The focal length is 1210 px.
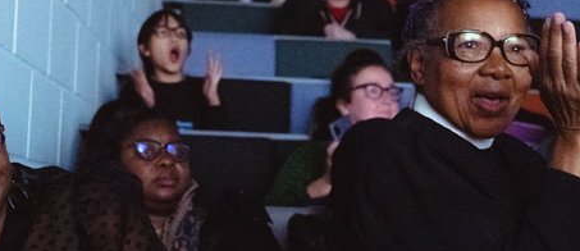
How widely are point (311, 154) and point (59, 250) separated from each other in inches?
77.4

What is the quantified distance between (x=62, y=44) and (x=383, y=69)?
106cm

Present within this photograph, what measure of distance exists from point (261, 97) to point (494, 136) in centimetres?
324

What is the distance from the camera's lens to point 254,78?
4.62 m

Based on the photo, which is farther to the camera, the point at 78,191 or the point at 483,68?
the point at 78,191

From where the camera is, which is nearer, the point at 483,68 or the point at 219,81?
the point at 483,68

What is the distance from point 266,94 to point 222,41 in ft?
2.63

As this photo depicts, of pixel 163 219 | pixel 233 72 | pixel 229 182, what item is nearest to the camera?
pixel 163 219

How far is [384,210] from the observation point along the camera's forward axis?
1.32 meters

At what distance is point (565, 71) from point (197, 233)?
188cm

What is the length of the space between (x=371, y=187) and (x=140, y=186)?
3.15 ft

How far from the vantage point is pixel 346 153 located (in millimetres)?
1435

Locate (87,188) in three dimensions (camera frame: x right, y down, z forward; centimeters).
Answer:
(-32, 10, 192)

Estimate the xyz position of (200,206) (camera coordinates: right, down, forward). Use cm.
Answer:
(-23, 21, 317)

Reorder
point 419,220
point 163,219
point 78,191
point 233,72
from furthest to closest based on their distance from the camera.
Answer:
point 233,72 → point 163,219 → point 78,191 → point 419,220

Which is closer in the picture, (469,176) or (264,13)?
(469,176)

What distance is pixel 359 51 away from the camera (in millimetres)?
3871

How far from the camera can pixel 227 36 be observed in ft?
17.6

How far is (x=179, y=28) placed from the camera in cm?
439

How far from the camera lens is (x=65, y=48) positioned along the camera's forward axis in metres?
3.25

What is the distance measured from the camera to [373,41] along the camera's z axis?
200 inches

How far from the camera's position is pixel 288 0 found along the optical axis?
5.72 m

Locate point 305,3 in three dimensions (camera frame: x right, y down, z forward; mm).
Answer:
(71, -566, 5577)
